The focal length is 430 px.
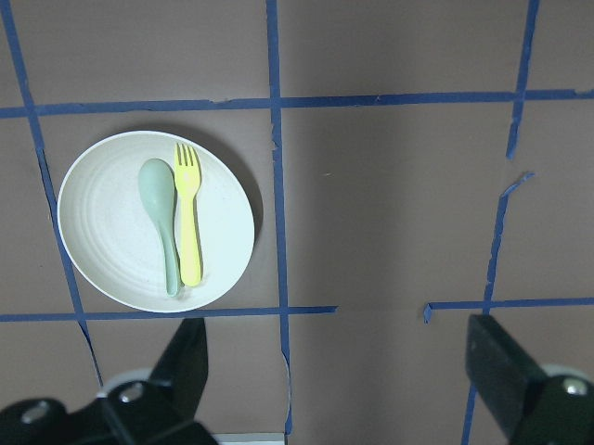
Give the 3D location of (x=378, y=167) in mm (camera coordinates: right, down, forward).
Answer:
(76, -55, 448)

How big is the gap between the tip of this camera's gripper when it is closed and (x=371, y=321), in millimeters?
371

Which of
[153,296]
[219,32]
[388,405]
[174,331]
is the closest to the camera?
[219,32]

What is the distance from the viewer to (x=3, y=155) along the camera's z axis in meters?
0.437

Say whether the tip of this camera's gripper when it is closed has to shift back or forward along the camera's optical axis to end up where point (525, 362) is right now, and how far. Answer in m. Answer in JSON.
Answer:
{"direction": "back", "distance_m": 0.047}

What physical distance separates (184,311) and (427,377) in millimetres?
311

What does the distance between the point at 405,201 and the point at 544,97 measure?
16.8 centimetres

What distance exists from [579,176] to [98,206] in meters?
0.508

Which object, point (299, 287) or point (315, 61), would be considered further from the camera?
point (299, 287)

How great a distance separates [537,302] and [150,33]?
0.508 m

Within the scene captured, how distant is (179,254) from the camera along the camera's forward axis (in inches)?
18.69

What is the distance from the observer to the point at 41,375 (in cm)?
53.5

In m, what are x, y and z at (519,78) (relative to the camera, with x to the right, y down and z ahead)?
(0.208, -0.138, 0.419)

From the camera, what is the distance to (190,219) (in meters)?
0.449

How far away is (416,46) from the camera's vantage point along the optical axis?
40.7 centimetres

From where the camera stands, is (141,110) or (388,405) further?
(388,405)

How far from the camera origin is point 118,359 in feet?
1.735

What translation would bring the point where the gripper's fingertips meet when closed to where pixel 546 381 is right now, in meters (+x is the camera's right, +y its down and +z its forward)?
(0.048, 0.001, -0.053)

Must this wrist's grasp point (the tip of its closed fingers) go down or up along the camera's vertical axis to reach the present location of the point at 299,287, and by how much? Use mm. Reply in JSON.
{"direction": "down", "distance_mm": 38}

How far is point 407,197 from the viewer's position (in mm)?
460

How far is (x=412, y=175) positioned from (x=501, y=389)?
352 millimetres

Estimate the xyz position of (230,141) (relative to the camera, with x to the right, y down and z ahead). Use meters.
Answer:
(-0.074, -0.080, 0.436)

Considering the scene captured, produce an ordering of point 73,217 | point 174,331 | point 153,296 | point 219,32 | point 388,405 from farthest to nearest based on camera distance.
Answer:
point 388,405
point 174,331
point 153,296
point 73,217
point 219,32

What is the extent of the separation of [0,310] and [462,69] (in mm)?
568

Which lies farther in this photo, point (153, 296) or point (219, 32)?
point (153, 296)

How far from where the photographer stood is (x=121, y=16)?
393 mm

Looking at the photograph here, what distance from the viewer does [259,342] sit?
1.717 feet
